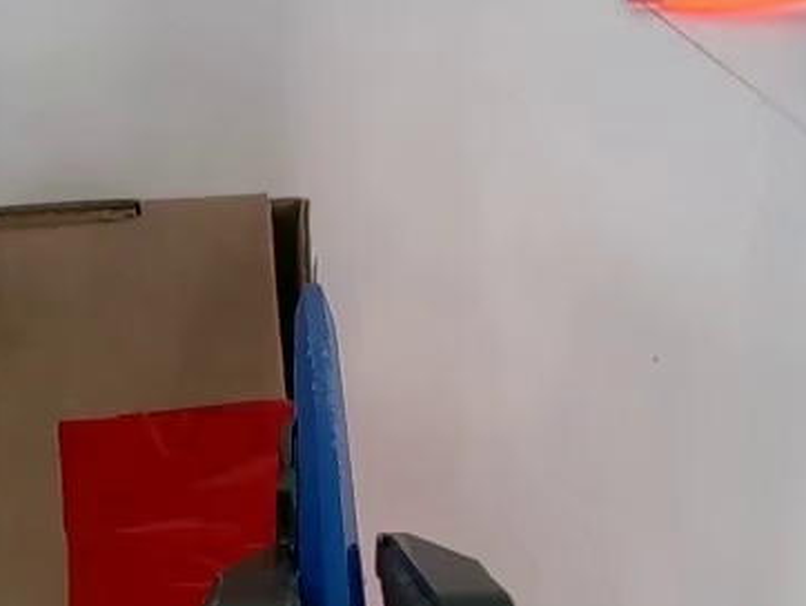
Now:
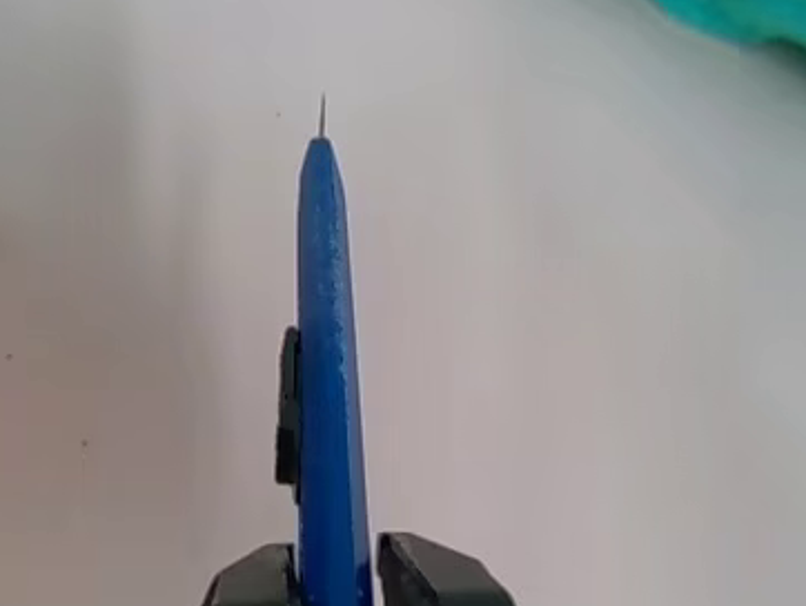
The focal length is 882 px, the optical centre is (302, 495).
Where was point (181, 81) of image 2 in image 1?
[558, 279]
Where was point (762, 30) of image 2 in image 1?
out of view
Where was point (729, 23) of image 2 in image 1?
out of view
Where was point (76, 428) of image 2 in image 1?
out of view
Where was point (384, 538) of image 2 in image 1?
on the gripper
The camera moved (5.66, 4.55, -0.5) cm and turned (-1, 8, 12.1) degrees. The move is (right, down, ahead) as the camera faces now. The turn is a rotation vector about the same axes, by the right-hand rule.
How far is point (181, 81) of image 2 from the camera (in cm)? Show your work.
In image 1: (558, 279)
Lens distortion: small
Without the rotation = (558, 279) rotated by (1, -8, -12.1) degrees = (380, 233)
Parallax in x = 380 − 181 = 199 px
Pixels from centre = 380 − 302 = 78 px
Depth = (focal length × move right − pixels from centre × move ahead) ÷ parallax = (882 × 5.66 − 78 × (-0.5)) ÷ 199 = (4992.12 − (-39)) ÷ 199 = 5031.12 ÷ 199 = 25.3 cm
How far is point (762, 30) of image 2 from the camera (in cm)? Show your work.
In image 1: out of view, so can't triangulate
Depth by eye ≈ 25.6 cm
